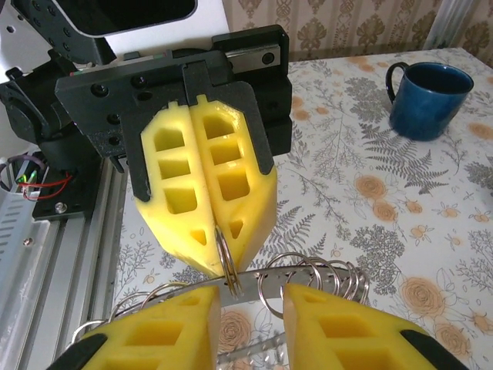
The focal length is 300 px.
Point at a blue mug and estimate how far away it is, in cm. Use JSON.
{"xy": [414, 100], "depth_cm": 41.6}
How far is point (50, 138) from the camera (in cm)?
35.5
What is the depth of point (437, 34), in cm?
71.1
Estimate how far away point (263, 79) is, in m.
0.15
